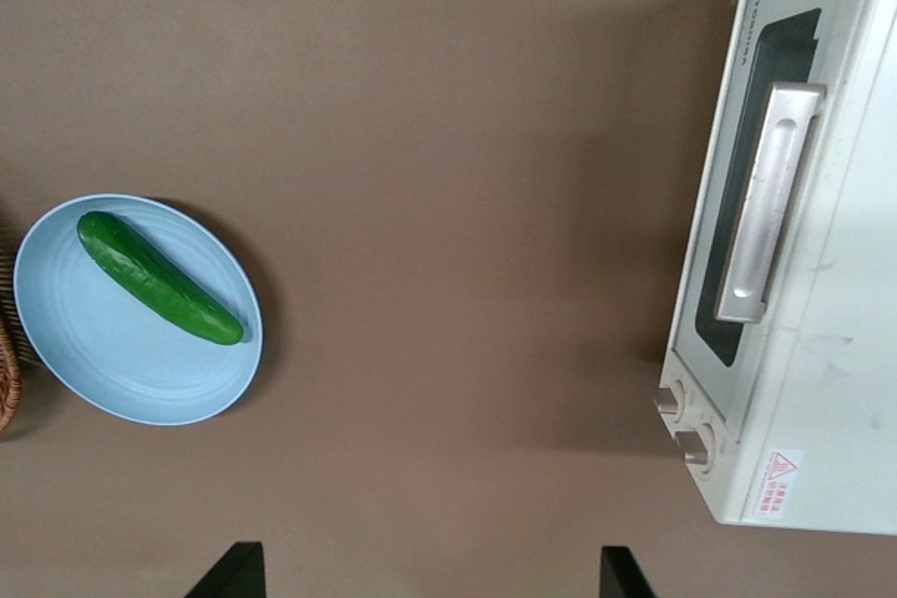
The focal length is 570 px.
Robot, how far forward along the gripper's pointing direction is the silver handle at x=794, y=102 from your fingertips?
Approximately 16.6 cm
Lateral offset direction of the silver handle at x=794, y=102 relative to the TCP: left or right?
Right
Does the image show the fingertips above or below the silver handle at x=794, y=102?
Below
